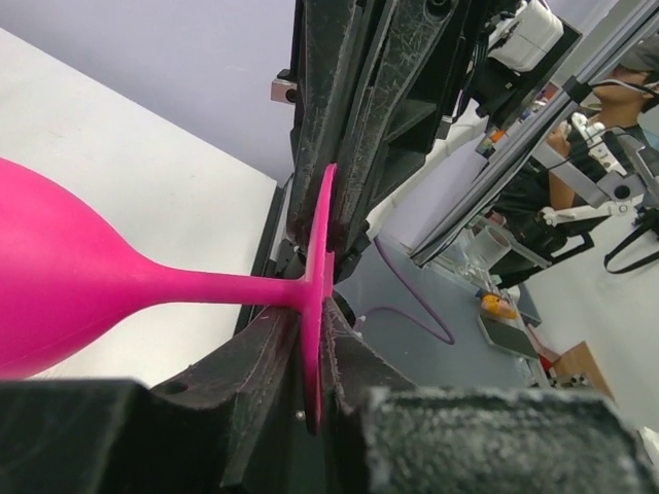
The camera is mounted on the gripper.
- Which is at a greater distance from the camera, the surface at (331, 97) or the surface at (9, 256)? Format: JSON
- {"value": "surface at (331, 97)"}
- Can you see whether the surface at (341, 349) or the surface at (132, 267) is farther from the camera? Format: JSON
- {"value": "surface at (132, 267)"}
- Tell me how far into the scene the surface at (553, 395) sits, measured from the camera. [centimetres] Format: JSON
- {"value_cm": 3.4}
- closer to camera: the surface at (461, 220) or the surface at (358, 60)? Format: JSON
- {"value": "surface at (358, 60)"}
